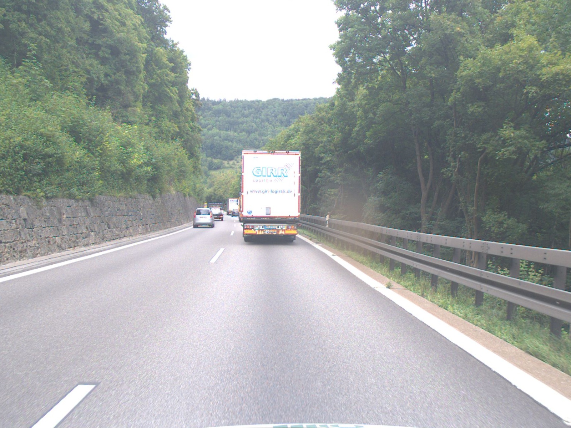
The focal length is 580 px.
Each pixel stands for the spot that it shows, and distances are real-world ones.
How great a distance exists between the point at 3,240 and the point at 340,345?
11.4 metres

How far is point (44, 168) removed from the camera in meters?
18.7

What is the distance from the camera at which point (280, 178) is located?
2426 cm

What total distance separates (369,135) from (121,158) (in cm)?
1392

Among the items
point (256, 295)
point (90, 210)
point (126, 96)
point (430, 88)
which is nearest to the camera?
point (256, 295)

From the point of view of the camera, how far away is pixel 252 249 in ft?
73.1

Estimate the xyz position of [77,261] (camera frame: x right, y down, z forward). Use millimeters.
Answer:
(-5918, 1281, 16411)

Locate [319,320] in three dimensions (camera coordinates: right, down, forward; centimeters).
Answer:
(48, 144, 814)

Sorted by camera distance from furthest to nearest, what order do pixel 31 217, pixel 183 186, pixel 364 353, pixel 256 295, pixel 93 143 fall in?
pixel 183 186 > pixel 93 143 > pixel 31 217 > pixel 256 295 > pixel 364 353

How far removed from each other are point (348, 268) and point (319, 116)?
42726mm

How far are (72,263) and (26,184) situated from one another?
3.45 metres

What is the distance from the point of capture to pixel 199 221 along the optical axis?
153 ft

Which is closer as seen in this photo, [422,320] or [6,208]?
[422,320]

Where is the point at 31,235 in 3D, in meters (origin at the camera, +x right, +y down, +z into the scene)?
(-7.31, 0.60, 16.60)

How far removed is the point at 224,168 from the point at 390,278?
11917mm

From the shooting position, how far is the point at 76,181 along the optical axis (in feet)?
71.9

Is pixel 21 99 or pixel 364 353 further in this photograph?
pixel 21 99

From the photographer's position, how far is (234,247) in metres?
23.5

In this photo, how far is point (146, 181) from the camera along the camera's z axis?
121 feet

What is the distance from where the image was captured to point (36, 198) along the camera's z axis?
1760cm

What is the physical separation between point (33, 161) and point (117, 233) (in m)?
9.02

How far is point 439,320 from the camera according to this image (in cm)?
839

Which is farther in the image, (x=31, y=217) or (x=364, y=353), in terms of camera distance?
(x=31, y=217)
